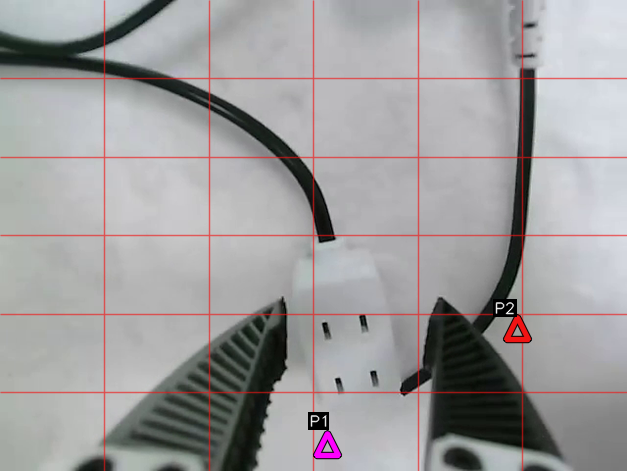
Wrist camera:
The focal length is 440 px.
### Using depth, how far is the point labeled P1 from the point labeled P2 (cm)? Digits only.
9.4

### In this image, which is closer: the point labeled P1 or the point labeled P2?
point labeled P2

